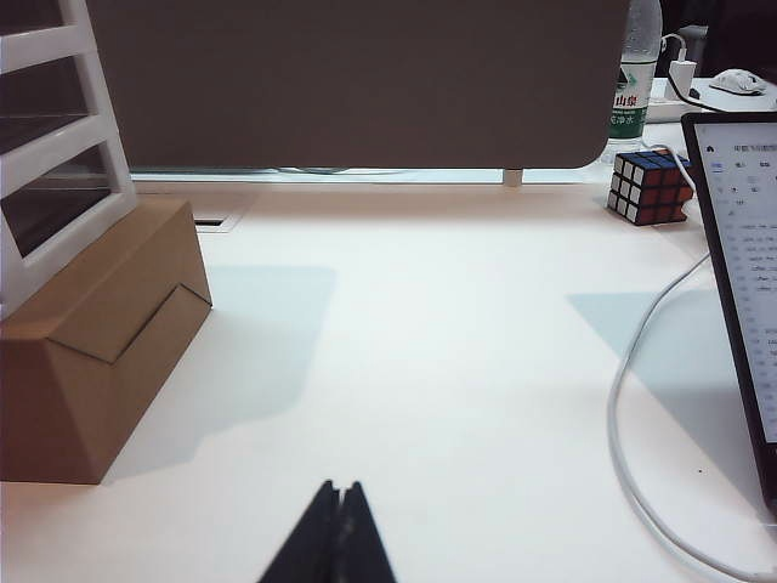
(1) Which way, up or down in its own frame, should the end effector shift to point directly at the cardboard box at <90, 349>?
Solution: down
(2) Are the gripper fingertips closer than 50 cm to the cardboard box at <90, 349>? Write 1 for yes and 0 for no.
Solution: 1
